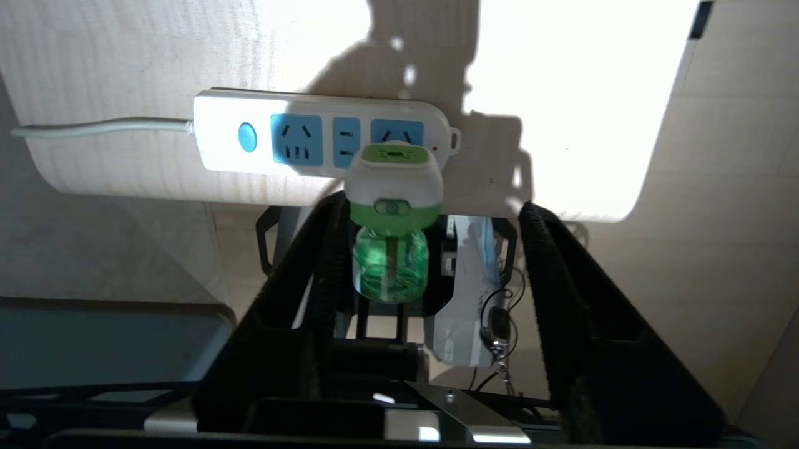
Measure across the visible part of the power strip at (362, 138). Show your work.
Actual span ~ 20.8 cm
Opposite edges: (194, 128), (459, 144)
Apparent span = sqrt((459 - 194)**2 + (144 - 128)**2) = 265 px
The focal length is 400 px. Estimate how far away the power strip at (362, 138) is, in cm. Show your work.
Distance = focal length * actual span / apparent span = 400 * 20.8 / 265 = 31.4 cm
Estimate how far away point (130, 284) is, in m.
1.429
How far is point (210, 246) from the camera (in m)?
1.321
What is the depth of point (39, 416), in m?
0.377
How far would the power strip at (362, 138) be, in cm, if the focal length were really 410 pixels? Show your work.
Distance = focal length * actual span / apparent span = 410 * 20.8 / 265 = 32.2 cm
